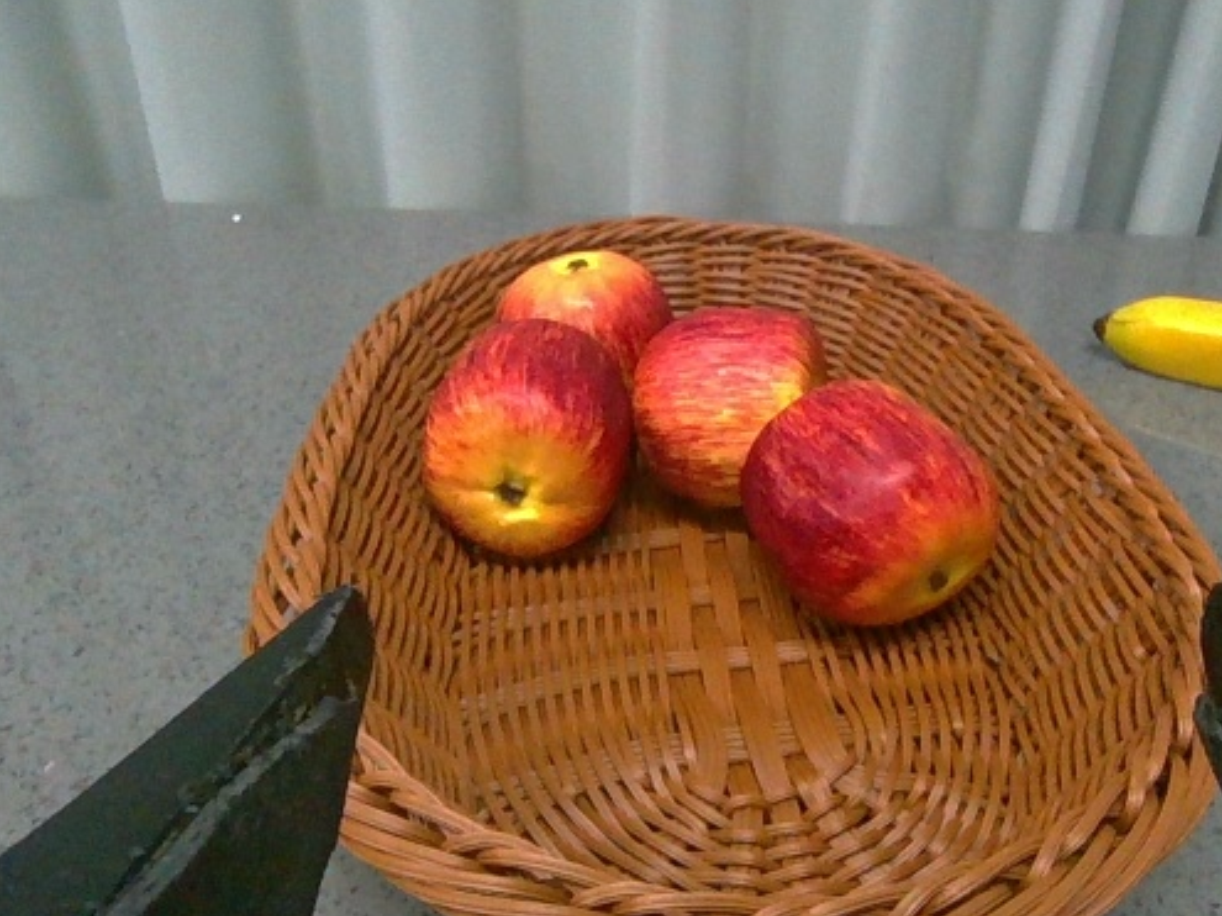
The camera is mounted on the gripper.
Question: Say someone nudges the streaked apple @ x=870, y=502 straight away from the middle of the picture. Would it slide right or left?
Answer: right

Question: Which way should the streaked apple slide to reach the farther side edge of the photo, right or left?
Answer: left

